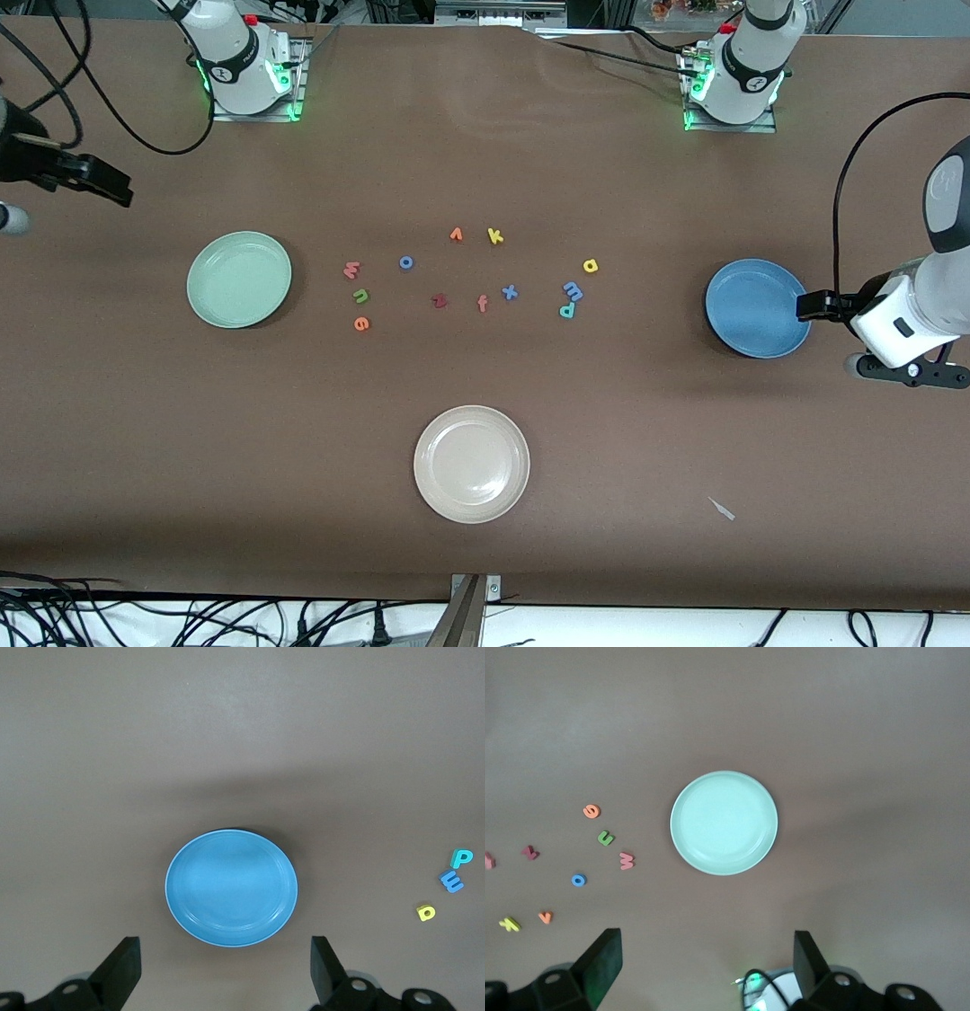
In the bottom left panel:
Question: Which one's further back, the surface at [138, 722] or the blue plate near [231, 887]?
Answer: blue plate near [231, 887]

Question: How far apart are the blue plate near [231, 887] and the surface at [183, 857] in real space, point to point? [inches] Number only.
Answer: 3.5

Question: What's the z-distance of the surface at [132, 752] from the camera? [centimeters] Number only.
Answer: 40.2

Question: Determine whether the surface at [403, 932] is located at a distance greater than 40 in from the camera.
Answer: no

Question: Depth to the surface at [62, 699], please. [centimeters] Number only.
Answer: 38.1

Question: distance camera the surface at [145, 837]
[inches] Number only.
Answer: 17.3

